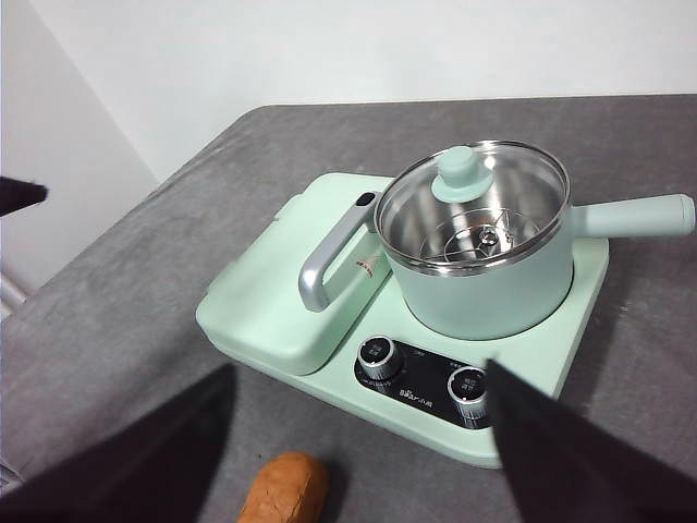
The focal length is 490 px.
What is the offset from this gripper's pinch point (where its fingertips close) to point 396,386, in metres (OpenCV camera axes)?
(0.032, 0.074, 0.281)

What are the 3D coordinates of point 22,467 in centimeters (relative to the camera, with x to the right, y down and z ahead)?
(-38.1, 23.7, 55.7)

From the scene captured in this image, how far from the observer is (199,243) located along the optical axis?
774 millimetres

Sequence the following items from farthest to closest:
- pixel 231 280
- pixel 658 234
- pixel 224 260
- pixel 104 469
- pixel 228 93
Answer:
pixel 228 93, pixel 224 260, pixel 231 280, pixel 658 234, pixel 104 469

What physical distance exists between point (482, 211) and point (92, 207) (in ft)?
4.702

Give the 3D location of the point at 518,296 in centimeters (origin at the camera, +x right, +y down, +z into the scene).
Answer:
(12.3, 2.8, 37.5)

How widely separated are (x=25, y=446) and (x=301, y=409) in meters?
0.357

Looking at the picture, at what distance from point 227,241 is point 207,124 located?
64.1cm

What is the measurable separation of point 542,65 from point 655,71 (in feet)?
0.474

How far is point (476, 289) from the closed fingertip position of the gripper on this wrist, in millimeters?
259

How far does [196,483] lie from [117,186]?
1.622 meters

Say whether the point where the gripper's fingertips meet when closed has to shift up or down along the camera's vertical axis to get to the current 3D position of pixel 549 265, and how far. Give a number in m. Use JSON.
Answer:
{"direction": "up", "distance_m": 0.026}

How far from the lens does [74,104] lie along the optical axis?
54.48 inches

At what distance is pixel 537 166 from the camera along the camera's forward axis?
0.400m

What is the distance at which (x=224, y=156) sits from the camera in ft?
3.215

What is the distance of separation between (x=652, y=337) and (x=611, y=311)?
41mm

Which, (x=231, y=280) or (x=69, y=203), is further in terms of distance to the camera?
(x=69, y=203)

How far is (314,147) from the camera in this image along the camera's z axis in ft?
2.887

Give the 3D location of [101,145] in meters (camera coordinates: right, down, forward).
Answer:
(-0.759, -0.341, 1.468)

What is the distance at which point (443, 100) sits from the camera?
2.778 ft

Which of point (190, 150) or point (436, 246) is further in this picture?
point (190, 150)

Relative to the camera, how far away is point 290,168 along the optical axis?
33.66 inches

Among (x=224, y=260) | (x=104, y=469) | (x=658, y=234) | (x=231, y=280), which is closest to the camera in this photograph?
(x=104, y=469)

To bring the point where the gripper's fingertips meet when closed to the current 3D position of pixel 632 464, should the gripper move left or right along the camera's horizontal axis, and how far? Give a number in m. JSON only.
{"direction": "right", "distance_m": 0.041}

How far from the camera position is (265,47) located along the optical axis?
982mm

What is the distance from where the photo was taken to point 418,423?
14.81 inches

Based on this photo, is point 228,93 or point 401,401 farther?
point 228,93
